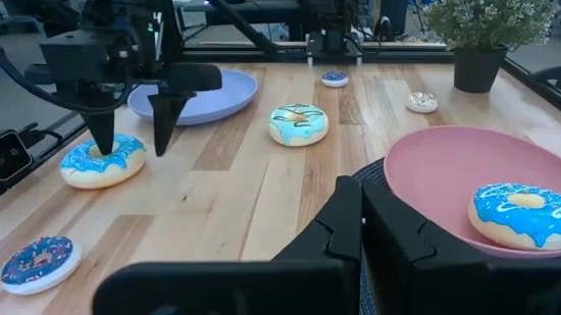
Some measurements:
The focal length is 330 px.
Relative to the pink plate near <445, 160>, is the gripper positioned on the left or the right in this image?
[a] right
[b] left
b
The dark blue sprinkled donut near <23, 270> to the right of fingertips?
[a] No
[b] Yes
a
quick depth q: does the dark blue sprinkled donut near <23, 270> need to go farther from the cam or closer to the cam to get to the pink plate near <445, 160>?
[a] farther
[b] closer
a
Is the pink plate near <445, 160> located up or down from the dark blue sprinkled donut near <23, 270>, as seen in the picture?
[a] down
[b] up
b
